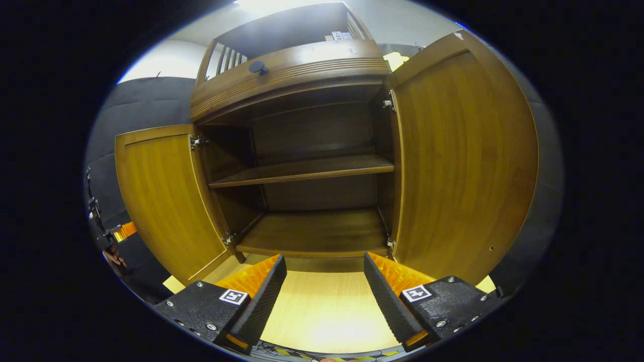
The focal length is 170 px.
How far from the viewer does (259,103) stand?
321mm

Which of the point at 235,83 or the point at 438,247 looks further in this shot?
the point at 235,83

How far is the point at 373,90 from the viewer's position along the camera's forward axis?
12.16 inches

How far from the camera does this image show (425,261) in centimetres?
19.9

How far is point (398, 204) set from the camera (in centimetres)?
31.4

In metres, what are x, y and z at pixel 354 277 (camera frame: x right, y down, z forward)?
(0.094, 0.315, 0.403)

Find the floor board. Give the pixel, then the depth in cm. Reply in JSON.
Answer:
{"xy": [317, 231], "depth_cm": 51.1}

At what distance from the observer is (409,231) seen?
27.2 cm

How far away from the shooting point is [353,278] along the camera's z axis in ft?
1.305

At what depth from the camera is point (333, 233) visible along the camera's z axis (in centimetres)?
49.1

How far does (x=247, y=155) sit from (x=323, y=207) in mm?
394

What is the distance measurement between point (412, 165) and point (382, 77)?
0.216 meters

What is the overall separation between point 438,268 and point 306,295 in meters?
0.362

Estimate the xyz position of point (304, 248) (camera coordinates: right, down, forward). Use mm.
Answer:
(-55, 206, 428)

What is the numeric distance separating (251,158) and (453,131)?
642mm

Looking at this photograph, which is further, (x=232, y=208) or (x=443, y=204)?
(x=232, y=208)

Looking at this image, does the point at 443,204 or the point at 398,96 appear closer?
the point at 443,204

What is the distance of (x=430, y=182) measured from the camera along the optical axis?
19.3cm
